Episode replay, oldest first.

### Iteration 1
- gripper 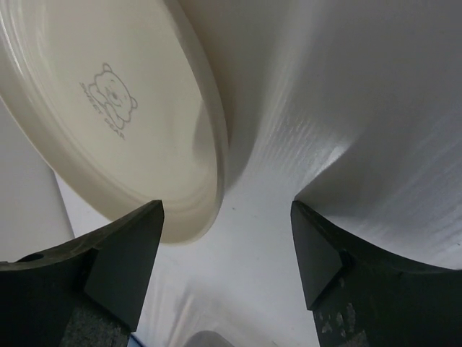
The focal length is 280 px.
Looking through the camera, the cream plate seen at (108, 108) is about 0.182m away.
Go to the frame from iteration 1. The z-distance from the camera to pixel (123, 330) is 0.098m.

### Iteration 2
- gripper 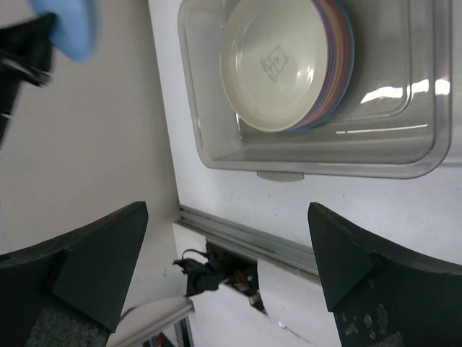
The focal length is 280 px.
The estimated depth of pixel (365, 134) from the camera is 0.394m.
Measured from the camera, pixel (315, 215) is 0.135m away.
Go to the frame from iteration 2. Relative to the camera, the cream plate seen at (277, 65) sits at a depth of 0.415m.
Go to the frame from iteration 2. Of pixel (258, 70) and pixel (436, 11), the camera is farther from pixel (258, 70).
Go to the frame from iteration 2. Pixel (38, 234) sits 0.706m from the camera.
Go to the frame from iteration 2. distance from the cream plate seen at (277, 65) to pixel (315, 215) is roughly 0.332m
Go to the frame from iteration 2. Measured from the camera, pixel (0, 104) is 0.367m away.
